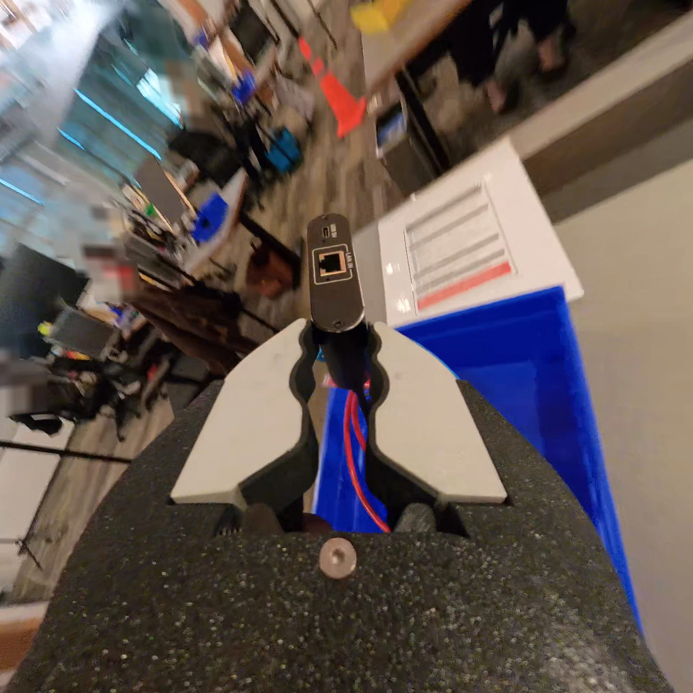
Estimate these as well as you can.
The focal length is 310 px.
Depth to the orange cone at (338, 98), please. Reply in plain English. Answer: Estimated at 2806 millimeters.
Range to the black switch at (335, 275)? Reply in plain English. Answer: Estimated at 134 millimeters.
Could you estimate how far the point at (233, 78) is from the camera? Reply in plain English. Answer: That's 3354 millimeters.
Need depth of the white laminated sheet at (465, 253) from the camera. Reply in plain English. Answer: I'd say 411 millimeters.
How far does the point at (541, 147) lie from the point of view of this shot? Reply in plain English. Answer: Roughly 400 millimeters from the viewpoint.
